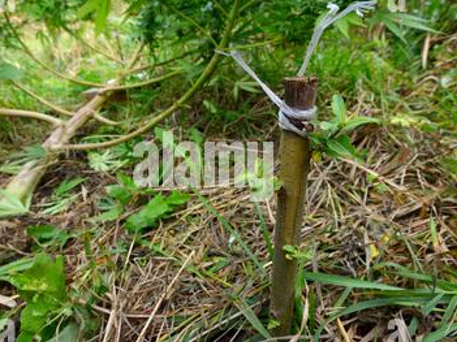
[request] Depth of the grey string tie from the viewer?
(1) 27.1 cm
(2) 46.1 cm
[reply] 2
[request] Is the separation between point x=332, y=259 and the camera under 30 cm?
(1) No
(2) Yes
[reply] 1
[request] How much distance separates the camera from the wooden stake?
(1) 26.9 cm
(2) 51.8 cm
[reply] 2
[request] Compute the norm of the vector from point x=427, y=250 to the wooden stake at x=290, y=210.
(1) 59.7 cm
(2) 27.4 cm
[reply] 2
